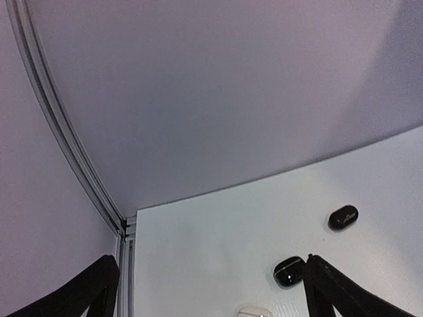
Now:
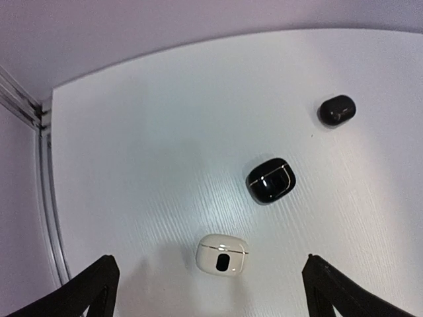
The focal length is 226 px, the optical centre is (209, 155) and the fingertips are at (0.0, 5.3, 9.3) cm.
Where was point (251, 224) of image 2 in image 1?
[276, 302]
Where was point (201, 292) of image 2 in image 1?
out of view
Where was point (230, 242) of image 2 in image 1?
[260, 311]
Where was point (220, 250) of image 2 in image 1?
[252, 315]
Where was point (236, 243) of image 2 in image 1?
[265, 312]
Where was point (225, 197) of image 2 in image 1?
[257, 285]
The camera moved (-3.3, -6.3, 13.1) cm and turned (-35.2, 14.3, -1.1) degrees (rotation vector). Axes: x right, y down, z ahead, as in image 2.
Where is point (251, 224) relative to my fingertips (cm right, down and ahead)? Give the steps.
In image 1: (276, 302)
Lens distortion: too large to triangulate
Estimated depth ≈ 24.6 cm
Right of the camera ≈ 4.8 cm
Down from the camera ≈ 7.8 cm
From the fingertips = (right, down, depth) − fingertips = (4.8, 7.8, 24.6) − (0.0, 5.3, 9.3) = (4.8, 2.5, 15.3) cm
Between the fingers? no
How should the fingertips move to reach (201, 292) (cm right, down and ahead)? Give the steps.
In image 1: out of view, so can't triangulate
Estimated depth ≈ 21.8 cm
Right of the camera ≈ -0.9 cm
Down from the camera ≈ 15.2 cm
From the fingertips = (right, down, depth) − fingertips = (-0.9, 15.2, 21.8) − (0.0, 5.3, 9.3) = (-0.9, 9.9, 12.5) cm
Between the fingers? no
